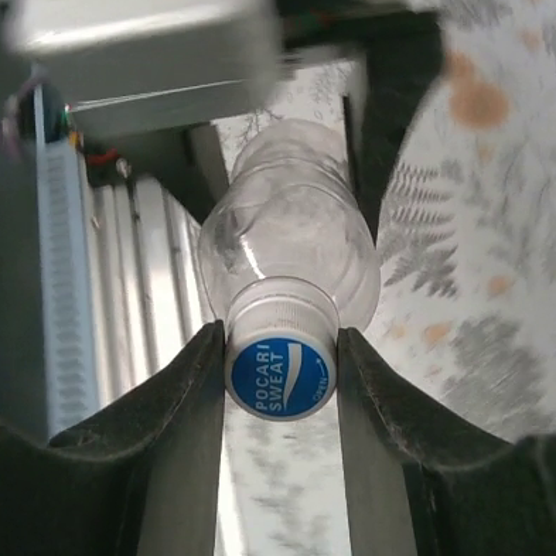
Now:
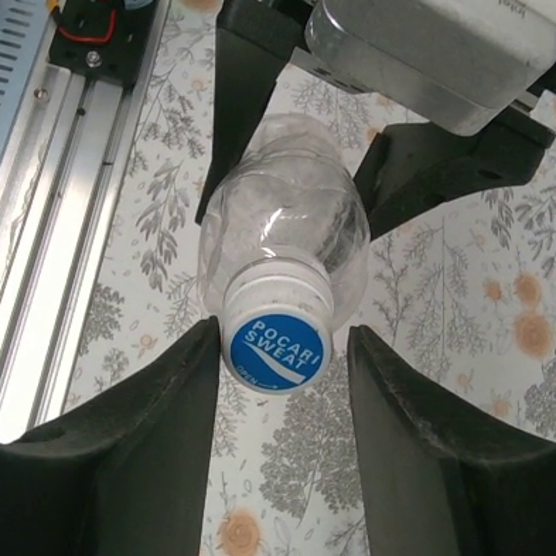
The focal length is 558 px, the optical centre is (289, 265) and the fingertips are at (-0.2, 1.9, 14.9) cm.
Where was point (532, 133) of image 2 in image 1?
[414, 26]
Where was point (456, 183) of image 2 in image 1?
[397, 111]
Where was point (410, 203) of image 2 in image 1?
[381, 151]
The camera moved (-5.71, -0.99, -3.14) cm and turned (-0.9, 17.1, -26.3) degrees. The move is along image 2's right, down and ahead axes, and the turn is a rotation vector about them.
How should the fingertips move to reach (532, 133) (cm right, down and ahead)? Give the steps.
Match in image 1: (414, 26)
Lens distortion: small
With the camera's turn undone = (414, 26) rotated by (0.9, -17.1, 26.3) degrees = (342, 68)
Parallax in x = 342 - 532 = -190 px
Pixels from centre = 342 - 289 = 53 px
Depth = (focal length * move right - pixels from centre * move ahead) / parallax = (558 * (-5.71) - 53 * (-3.14)) / (-190) = (-3186.18 - (-166.42)) / (-190) = -3019.76 / (-190) = 15.9 cm
Right of the camera = (x - centre x) * depth / focal length = (532 - 289) * 15.9 / 558 = 6.9 cm
Down from the camera = (y - centre y) * depth / focal length = (133 - 265) * 15.9 / 558 = -3.8 cm
From the fingertips = (right, down, depth) - fingertips = (6.9, -3.8, 15.9) - (-0.2, 1.9, 14.9) = (7.1, -5.7, 1.0) cm
Is that point where the fingertips would close? no
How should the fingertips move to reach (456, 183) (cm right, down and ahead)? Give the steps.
Match in image 1: (397, 111)
Lens distortion: small
With the camera's turn undone = (397, 111) rotated by (0.9, -17.1, 26.3) degrees = (292, 132)
Parallax in x = 292 - 456 = -164 px
Pixels from centre = 292 - 289 = 3 px
Depth = (focal length * move right - pixels from centre * move ahead) / parallax = (558 * (-5.71) - 3 * (-3.14)) / (-164) = (-3186.18 - (-9.42)) / (-164) = -3176.76 / (-164) = 19.4 cm
Right of the camera = (x - centre x) * depth / focal length = (456 - 289) * 19.4 / 558 = 5.8 cm
Down from the camera = (y - centre y) * depth / focal length = (183 - 265) * 19.4 / 558 = -2.9 cm
From the fingertips = (right, down, depth) - fingertips = (5.8, -2.9, 19.4) - (-0.2, 1.9, 14.9) = (6.0, -4.8, 4.5) cm
Is that point where the fingertips would close? no
